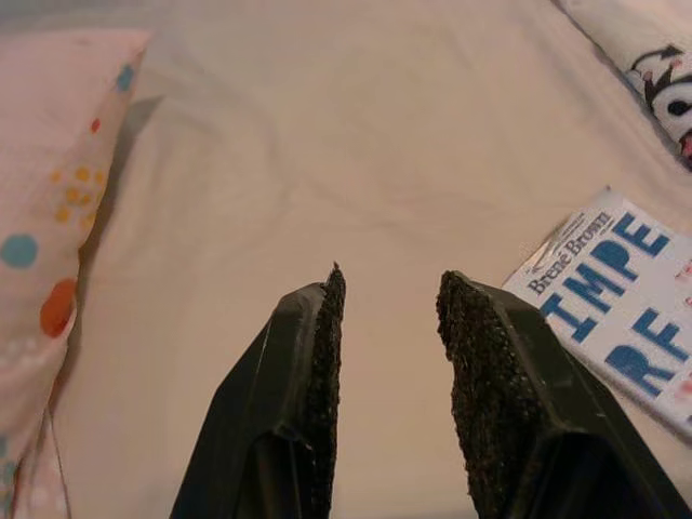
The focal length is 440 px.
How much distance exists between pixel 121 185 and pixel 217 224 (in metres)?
0.133

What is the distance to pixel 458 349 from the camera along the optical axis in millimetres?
96

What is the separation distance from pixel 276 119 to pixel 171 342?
1.033 ft

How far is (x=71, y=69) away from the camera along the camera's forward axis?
446mm

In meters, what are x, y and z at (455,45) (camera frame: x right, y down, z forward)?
(0.158, -0.305, 0.634)

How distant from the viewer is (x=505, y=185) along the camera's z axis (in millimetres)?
467

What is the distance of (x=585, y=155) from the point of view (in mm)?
483

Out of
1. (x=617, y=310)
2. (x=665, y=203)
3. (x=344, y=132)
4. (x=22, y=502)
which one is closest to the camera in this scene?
(x=22, y=502)

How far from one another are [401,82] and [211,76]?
0.926 ft

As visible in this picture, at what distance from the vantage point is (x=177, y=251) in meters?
0.454

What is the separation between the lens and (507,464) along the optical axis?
0.066m

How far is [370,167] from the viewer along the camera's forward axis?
0.501m

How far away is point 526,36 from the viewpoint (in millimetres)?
631

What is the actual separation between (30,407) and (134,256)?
0.175 metres

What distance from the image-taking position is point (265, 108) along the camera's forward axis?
22.91 inches

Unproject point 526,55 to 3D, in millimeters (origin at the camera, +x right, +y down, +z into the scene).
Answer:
(247, -277, 602)

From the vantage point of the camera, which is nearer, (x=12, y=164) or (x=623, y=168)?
(x=12, y=164)

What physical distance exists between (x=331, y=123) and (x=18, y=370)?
0.407 meters

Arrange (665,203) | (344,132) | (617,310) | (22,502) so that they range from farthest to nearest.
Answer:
(344,132) → (665,203) → (617,310) → (22,502)

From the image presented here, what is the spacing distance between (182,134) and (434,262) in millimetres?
370

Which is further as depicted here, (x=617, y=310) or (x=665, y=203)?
(x=665, y=203)

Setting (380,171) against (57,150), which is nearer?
(57,150)

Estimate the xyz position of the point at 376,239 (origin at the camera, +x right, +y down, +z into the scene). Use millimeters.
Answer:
(30, -16, 441)
